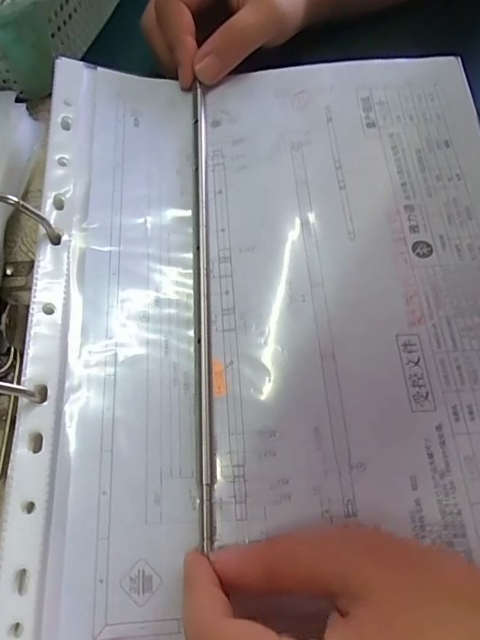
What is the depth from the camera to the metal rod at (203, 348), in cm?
20.5
